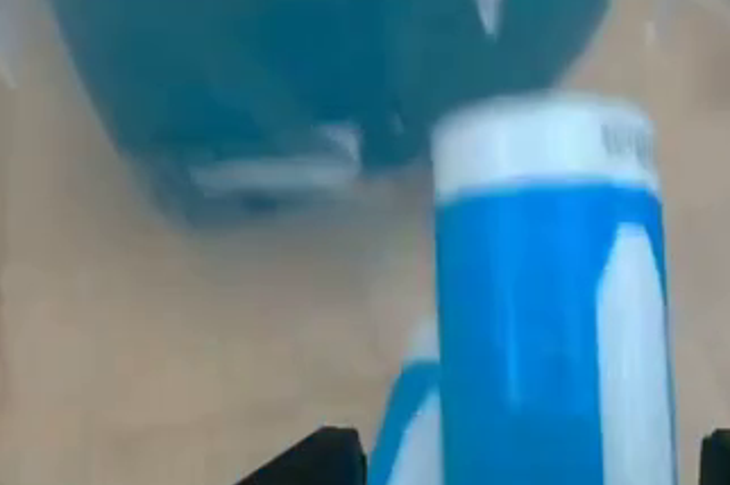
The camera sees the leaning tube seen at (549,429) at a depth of 10.7 centimetres.
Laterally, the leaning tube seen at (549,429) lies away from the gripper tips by 0.3 centimetres to the right.
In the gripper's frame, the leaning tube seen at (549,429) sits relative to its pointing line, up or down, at 0.3 centimetres up.
